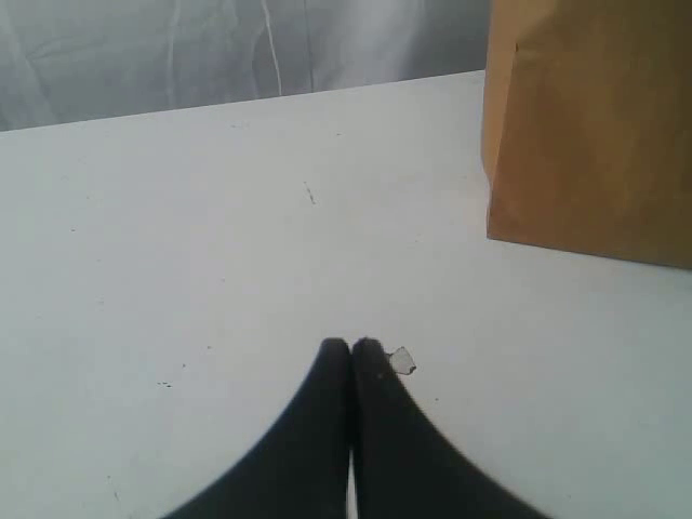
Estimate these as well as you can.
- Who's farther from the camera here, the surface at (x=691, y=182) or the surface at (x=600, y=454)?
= surface at (x=691, y=182)
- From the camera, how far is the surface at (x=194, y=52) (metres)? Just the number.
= 0.728
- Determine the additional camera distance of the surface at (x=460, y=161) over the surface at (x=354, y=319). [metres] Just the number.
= 0.178
